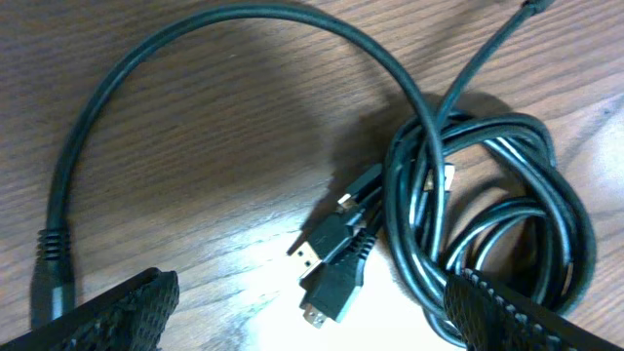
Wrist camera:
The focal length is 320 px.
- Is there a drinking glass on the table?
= No, there isn't one.
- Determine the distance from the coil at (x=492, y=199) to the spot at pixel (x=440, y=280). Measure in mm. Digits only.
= 70
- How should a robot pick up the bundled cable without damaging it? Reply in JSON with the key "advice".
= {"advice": "Grip the looped bundle gently around several strands, lift slowly, and avoid pulling on the connectors or bending the cable sharply."}
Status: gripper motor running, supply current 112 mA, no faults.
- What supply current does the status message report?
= The reported supply current is 112 mA.
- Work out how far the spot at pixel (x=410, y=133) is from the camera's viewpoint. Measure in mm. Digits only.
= 132
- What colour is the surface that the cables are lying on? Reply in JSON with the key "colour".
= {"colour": "brown"}
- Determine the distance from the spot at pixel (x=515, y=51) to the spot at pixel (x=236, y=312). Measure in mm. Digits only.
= 196
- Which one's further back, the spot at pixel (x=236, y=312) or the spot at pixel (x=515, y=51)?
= spot at pixel (x=515, y=51)
